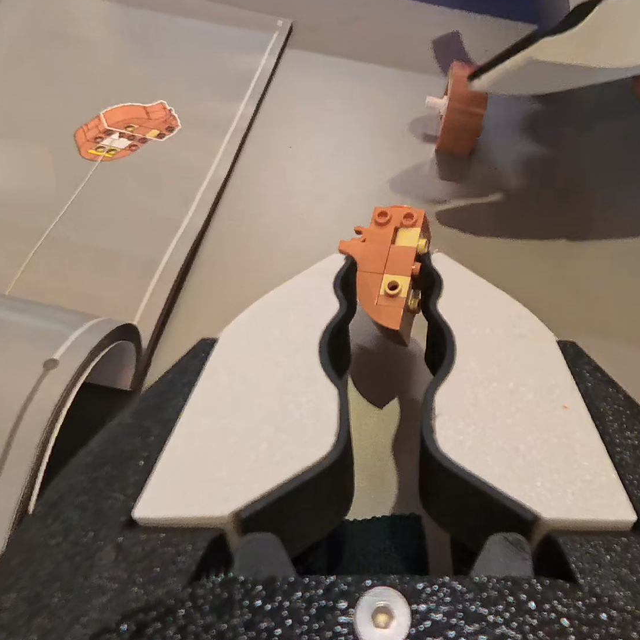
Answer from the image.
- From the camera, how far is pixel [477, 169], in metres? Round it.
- Somewhere near 0.20 m.
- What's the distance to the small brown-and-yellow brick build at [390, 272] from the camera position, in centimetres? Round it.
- Approximately 13 cm.
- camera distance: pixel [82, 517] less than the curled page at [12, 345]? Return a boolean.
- true
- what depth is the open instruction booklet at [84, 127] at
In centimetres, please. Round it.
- The camera is 21 cm from the open instruction booklet at [84, 127].
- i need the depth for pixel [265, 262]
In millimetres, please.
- The depth is 185 mm.
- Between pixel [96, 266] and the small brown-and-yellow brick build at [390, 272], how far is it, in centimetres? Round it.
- It's about 11 cm.
